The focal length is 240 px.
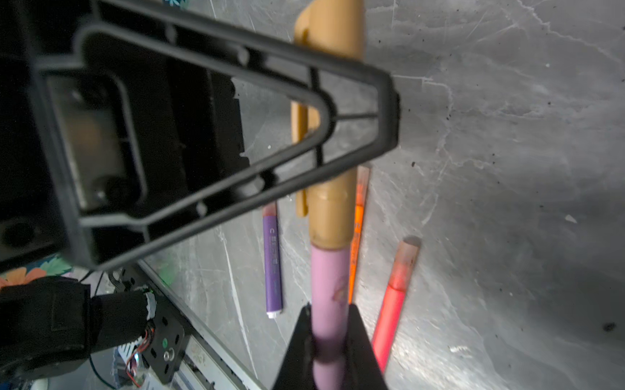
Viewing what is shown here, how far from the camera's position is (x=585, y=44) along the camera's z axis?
0.158 m

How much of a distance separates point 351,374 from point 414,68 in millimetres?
242

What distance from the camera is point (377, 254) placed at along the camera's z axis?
8.63 inches

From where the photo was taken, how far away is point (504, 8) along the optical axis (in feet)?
0.622

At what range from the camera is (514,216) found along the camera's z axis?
6.65 inches

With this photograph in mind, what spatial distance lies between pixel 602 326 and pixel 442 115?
6.54 inches

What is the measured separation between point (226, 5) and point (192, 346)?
509 millimetres

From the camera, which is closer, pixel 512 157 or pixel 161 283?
pixel 512 157

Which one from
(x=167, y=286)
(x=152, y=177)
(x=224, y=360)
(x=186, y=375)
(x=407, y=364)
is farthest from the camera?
(x=167, y=286)

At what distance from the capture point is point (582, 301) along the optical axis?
0.476ft

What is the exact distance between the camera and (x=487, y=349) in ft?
0.552

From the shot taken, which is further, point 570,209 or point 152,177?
point 570,209

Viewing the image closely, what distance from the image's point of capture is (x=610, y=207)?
14.3cm

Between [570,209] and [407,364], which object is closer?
[570,209]

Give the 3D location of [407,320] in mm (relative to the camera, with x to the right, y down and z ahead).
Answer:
(78, 95, 199)

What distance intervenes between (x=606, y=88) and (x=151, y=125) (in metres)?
0.263

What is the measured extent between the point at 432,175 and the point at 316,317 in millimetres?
172

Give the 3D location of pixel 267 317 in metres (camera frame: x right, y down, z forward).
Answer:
(-0.046, 0.123, 0.272)

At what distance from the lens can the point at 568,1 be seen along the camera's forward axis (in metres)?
0.166

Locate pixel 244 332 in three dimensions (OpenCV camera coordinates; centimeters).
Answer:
(-7.5, 14.4, 28.6)

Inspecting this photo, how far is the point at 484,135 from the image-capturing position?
7.31 inches

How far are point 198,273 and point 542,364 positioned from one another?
0.356m

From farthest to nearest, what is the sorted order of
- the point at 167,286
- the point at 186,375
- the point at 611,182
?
the point at 167,286 → the point at 186,375 → the point at 611,182
